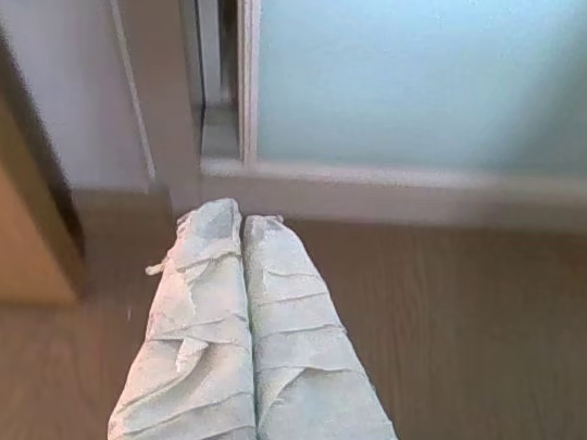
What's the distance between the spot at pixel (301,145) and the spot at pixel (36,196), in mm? approx. 281 mm
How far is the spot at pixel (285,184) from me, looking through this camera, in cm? approx. 76.7 cm
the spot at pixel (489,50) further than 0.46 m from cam yes
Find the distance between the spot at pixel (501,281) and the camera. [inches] approx. 31.0 in
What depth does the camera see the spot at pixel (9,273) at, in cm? approx. 64.5 cm
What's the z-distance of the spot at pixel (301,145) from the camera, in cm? approx. 72.7 cm
